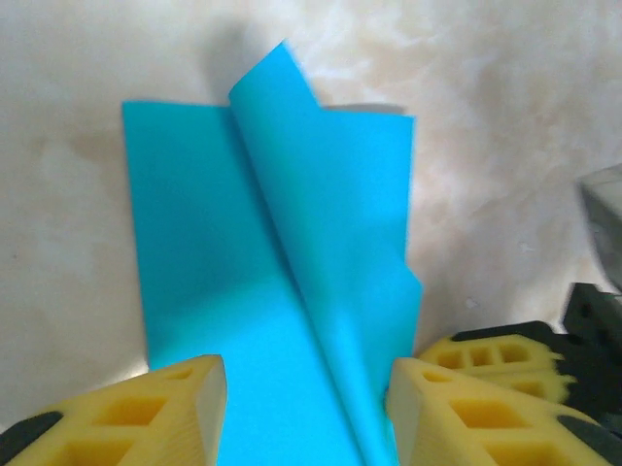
Does aligning the hand with the paper plane at (194, 243) involve moving right?
Answer: No
What's the camera's distance to the paper plane at (194, 243)?
Answer: 104 mm.
Up or down relative to the camera picture to get the arm pointing at the paper plane at (194, 243)?
Answer: Shift up, then it points at the paper plane at (194, 243).
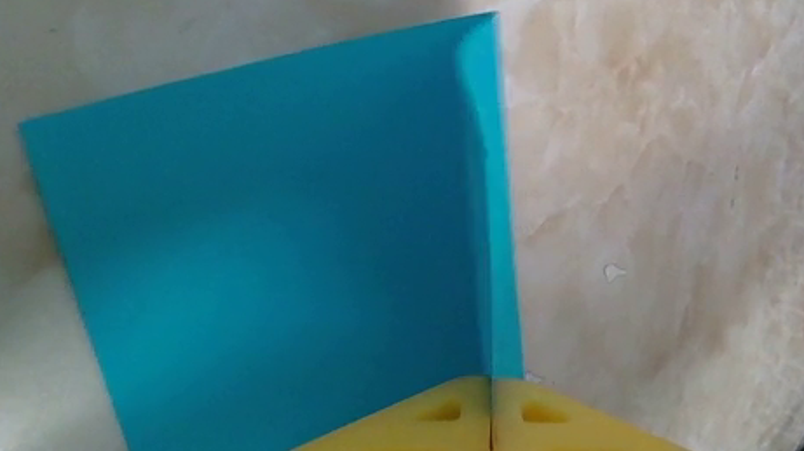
Does aligning the hand with the paper sheet at (286, 263) involve moving right?
Answer: No
What's the camera's distance to the paper sheet at (286, 263)?
Answer: 124 mm.
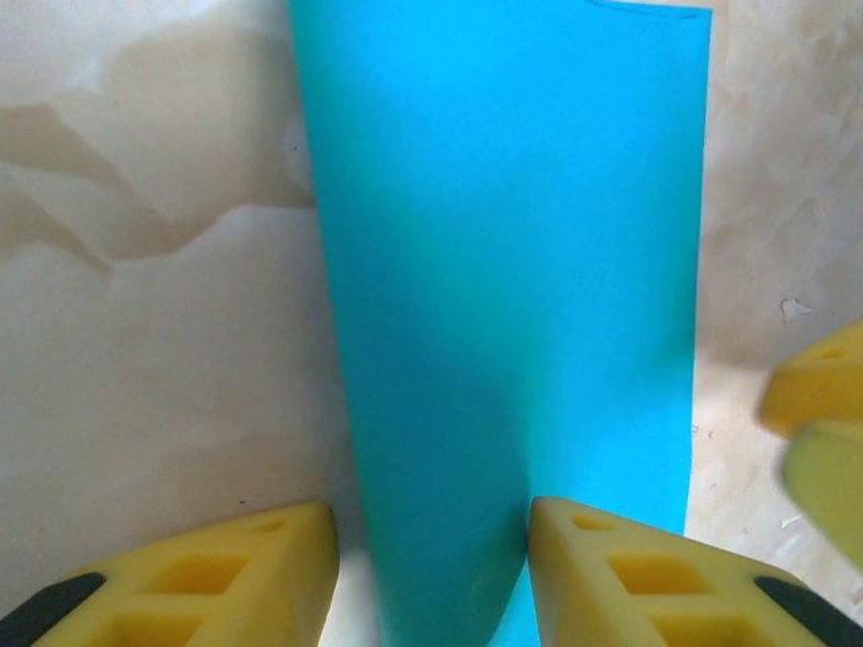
Does aligning the hand with the paper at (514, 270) involve moving right?
Answer: Yes
What's the camera's distance to the paper?
Answer: 93 mm.
